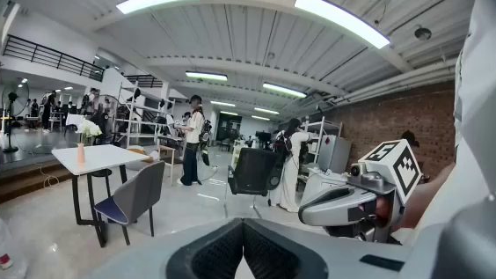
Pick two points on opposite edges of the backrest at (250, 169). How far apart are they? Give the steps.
Real size ~ 41.2 cm
Opposite edges: (236, 166), (268, 174)
Size in pixels = sqrt((268 - 236)**2 + (174 - 166)**2) = 33 px
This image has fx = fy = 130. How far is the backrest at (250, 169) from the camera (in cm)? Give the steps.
Distance = focal length * real size / size in pixels = 130 * 41.2 / 33 = 162.3 cm
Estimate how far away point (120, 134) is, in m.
2.615
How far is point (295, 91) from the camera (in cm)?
318.9
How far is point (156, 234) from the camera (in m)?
1.089
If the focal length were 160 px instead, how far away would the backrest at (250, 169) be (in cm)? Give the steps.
Distance = focal length * real size / size in pixels = 160 * 41.2 / 33 = 199.8 cm
